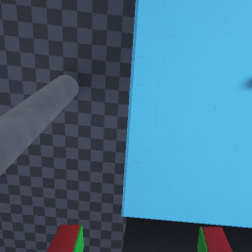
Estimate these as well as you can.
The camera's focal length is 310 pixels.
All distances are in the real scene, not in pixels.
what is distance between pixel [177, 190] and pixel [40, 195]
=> 1214 mm
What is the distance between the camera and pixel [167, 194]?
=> 232 mm
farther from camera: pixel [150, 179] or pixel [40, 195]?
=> pixel [40, 195]
